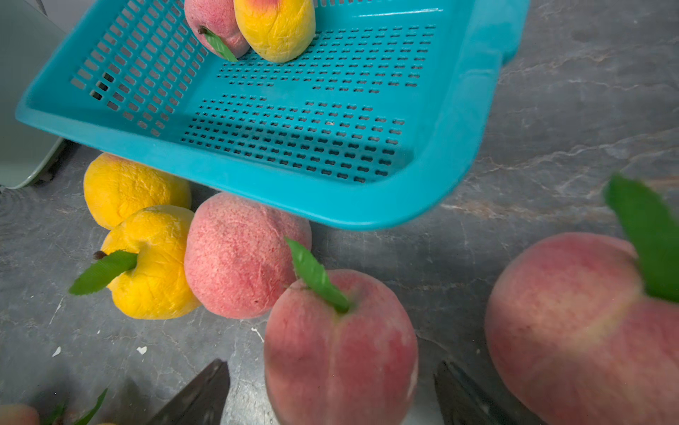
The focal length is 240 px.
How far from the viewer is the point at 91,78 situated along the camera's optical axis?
0.756 ft

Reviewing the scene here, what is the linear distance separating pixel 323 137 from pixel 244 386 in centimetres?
19.1

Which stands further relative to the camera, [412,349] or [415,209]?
[412,349]

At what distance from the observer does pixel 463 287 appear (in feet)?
0.48

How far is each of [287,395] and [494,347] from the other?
0.297 ft

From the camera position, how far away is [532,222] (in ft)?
0.48

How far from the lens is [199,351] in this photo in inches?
7.38

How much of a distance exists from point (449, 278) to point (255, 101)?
9.72 inches

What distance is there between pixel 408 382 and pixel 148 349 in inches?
8.82

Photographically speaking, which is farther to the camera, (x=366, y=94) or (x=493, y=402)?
(x=366, y=94)

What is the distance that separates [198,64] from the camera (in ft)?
0.99

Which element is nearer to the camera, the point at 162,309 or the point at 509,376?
the point at 509,376

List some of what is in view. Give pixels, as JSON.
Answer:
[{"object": "pink peach", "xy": [340, 345]}]

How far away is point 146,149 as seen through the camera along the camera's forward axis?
0.11 metres

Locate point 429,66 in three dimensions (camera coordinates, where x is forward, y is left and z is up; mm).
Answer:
(204, -84, 117)

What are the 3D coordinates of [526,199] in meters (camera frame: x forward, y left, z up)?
(0.150, -0.124, 0.007)

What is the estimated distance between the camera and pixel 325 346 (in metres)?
0.09

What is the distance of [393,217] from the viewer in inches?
2.58
